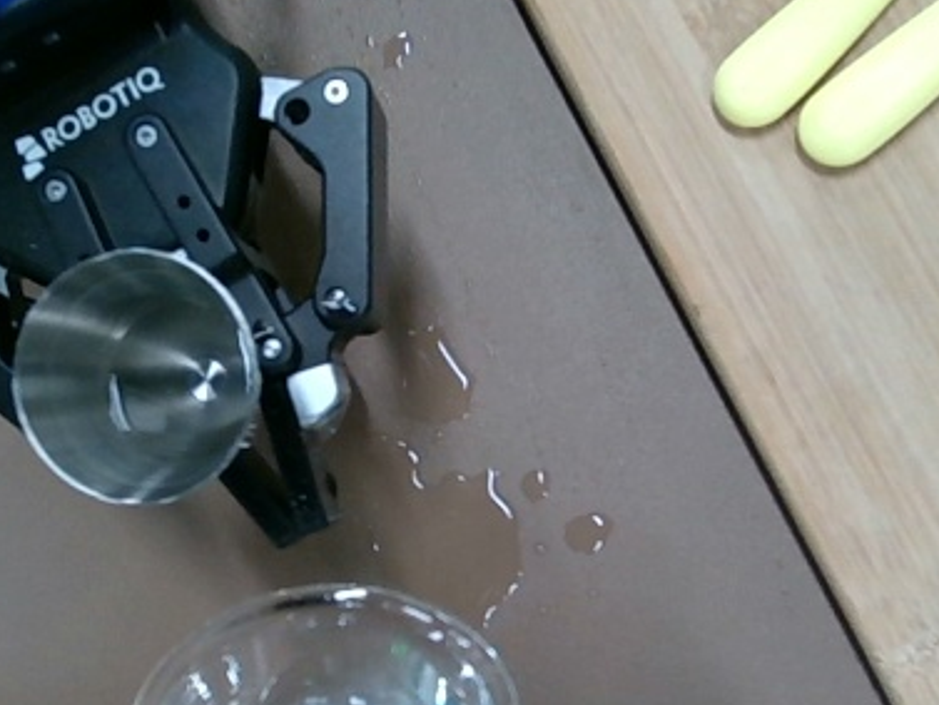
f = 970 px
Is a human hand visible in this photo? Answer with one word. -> No
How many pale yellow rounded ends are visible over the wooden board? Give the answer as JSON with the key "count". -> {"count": 2}
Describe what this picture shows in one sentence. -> A black Robotiq gripper is next to a shiny metal cup above a brown surface with spilled clear liquid, with a round clear object at the bottom edge and pale yellow, rounded handle-like objects on a wooden board at the top right.
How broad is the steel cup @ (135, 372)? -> 4.4 cm
